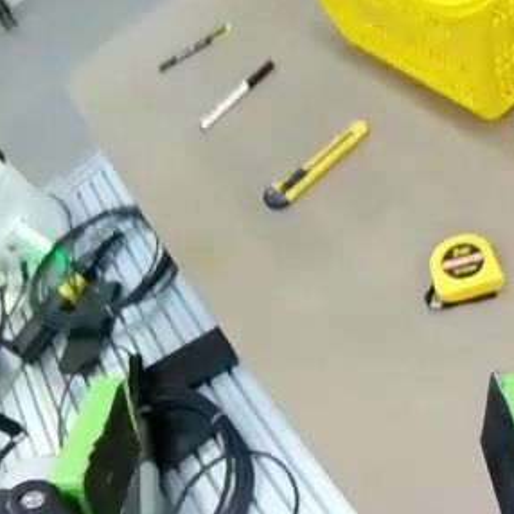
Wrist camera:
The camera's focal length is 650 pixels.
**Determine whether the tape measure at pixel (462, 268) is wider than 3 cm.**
yes

